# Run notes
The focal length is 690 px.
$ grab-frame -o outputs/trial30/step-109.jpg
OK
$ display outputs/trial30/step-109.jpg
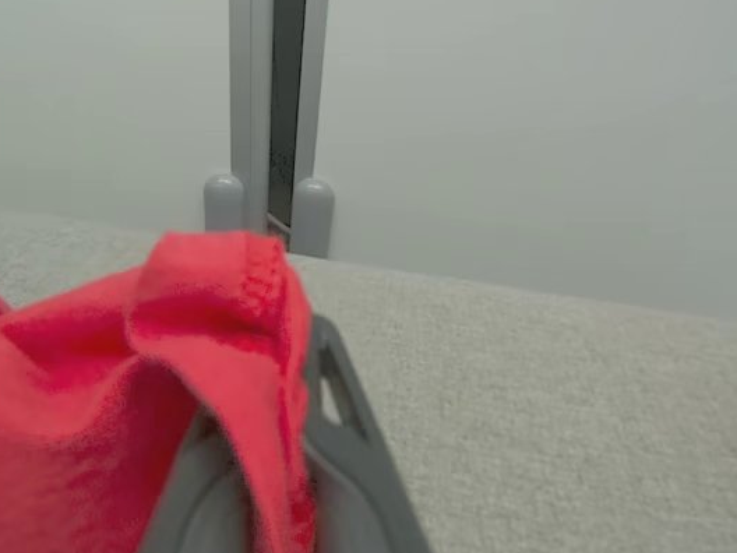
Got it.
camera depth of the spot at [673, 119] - 61 centimetres.
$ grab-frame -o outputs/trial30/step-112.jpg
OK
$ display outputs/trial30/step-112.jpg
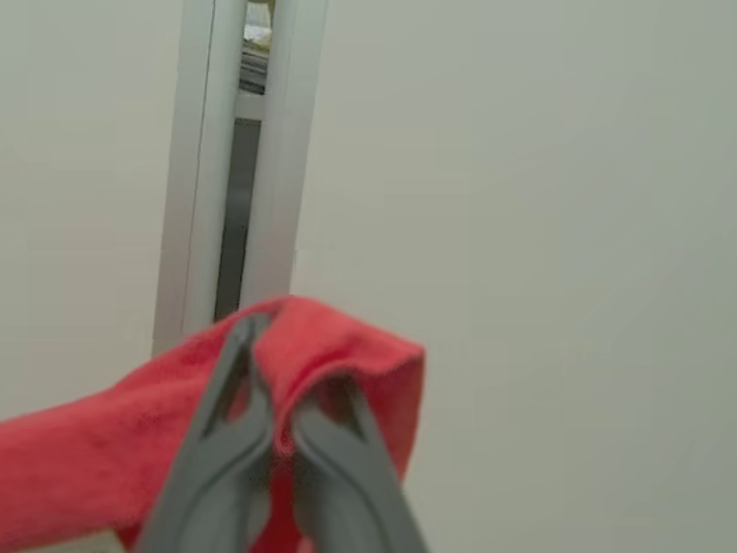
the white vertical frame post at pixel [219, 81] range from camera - 43 centimetres.
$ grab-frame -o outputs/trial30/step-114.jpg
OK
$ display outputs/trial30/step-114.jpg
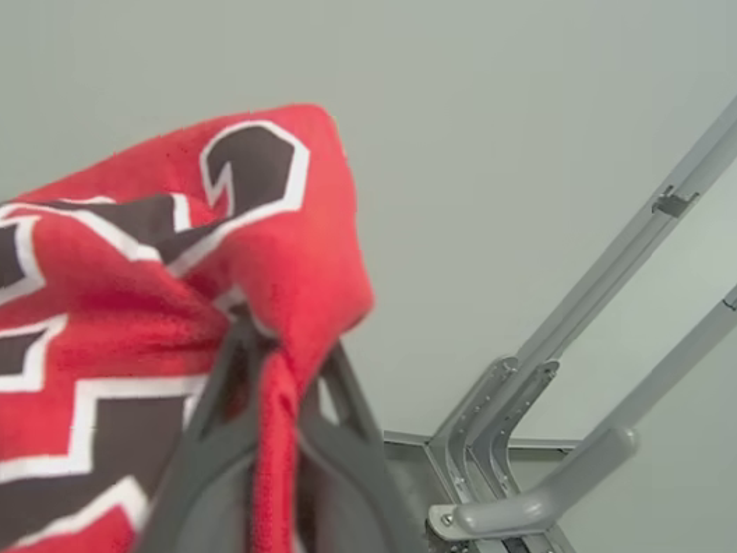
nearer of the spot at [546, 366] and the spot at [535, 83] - The spot at [535, 83].
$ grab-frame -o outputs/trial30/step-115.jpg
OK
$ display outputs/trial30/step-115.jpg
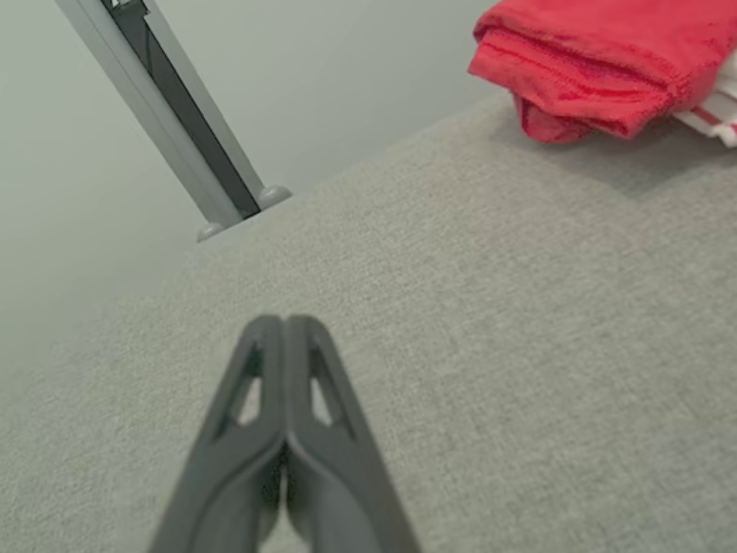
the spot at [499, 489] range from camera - 19 centimetres.
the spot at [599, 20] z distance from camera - 31 centimetres.
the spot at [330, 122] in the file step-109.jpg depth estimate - 64 centimetres.
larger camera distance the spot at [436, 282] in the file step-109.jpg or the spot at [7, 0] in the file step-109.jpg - The spot at [7, 0] in the file step-109.jpg.
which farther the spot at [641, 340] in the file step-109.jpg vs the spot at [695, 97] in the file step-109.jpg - The spot at [695, 97] in the file step-109.jpg.
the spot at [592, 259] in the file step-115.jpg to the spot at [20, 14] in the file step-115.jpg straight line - 64 centimetres.
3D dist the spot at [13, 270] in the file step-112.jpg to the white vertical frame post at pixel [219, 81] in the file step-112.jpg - 19 centimetres.
